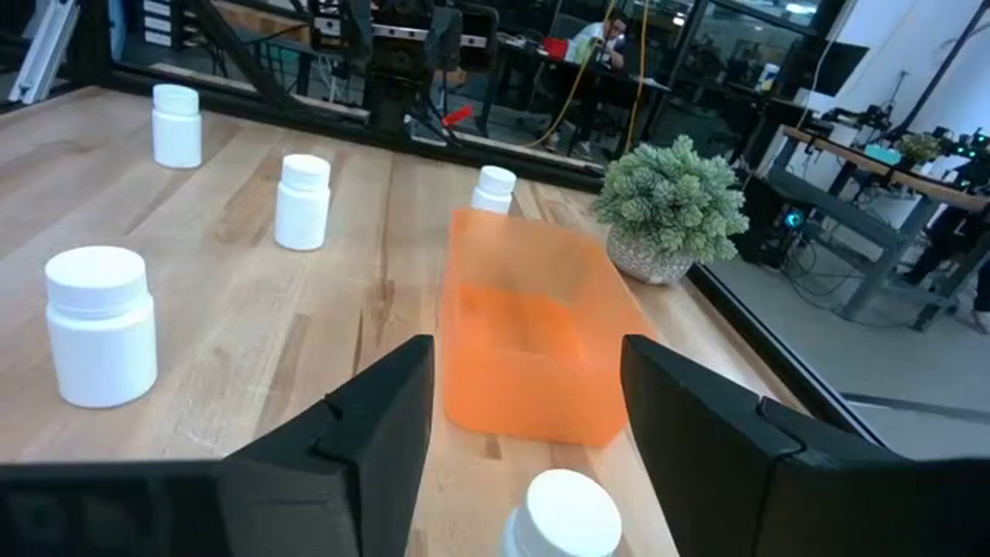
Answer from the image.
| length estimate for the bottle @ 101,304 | 3.2 in |
